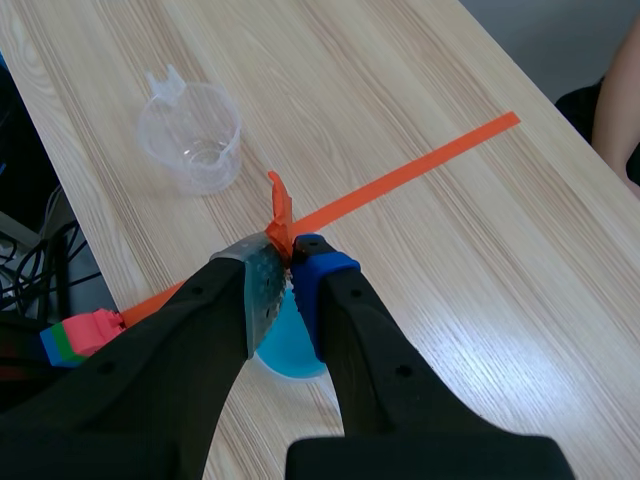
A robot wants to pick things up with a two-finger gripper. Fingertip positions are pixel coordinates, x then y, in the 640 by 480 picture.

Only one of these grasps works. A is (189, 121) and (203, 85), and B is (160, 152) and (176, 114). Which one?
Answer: A

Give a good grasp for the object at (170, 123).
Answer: [[155, 186], [180, 159]]

